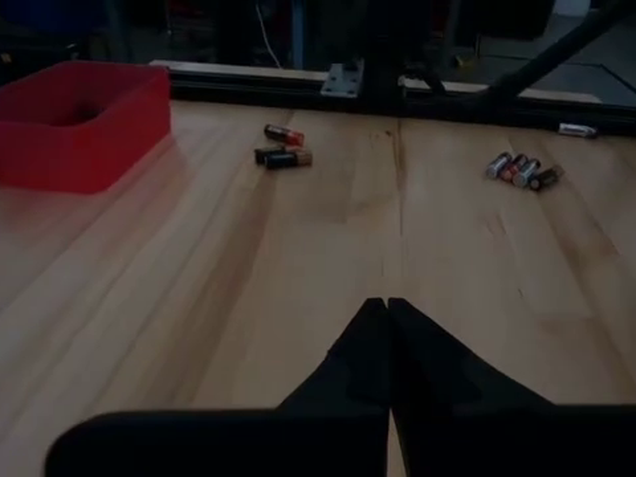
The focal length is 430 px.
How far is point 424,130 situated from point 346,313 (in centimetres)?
34.0

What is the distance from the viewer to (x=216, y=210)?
38.8 centimetres

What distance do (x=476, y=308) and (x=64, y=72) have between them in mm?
506

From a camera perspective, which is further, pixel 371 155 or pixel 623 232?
pixel 371 155

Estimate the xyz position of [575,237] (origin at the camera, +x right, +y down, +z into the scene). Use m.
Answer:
(0.227, -0.001, 0.360)

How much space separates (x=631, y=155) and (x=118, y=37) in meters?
3.197

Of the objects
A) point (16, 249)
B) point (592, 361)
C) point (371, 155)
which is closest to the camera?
point (592, 361)

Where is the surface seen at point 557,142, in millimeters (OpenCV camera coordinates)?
(306, -123, 526)

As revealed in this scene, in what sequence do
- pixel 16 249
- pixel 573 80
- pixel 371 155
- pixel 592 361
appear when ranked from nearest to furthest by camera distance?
pixel 592 361 < pixel 16 249 < pixel 371 155 < pixel 573 80

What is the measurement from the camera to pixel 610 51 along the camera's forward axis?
12.353 ft

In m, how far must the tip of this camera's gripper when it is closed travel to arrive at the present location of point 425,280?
0.215

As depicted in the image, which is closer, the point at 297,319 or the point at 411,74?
the point at 297,319

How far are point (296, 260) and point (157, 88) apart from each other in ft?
0.906

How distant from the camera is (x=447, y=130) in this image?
546 mm

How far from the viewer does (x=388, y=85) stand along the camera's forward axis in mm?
565

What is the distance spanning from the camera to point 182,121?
0.553 m

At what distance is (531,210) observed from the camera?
15.56 inches

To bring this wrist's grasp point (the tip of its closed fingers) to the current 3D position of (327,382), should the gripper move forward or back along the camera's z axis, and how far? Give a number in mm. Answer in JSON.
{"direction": "back", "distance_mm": 44}

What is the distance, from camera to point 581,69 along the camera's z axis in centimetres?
343.8

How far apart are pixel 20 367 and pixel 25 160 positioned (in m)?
0.212

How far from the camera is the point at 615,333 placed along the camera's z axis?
0.271 metres

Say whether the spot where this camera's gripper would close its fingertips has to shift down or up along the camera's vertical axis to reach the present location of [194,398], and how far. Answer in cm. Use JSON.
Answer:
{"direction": "down", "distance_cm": 6.7}

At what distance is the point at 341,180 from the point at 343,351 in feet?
1.203

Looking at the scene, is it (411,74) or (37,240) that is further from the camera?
(411,74)

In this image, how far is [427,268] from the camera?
32.5 cm

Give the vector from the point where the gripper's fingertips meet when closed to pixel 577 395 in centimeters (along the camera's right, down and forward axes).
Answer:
(13.1, 7.0, 12.6)

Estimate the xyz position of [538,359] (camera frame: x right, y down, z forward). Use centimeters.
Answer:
(13.7, 7.5, 25.5)
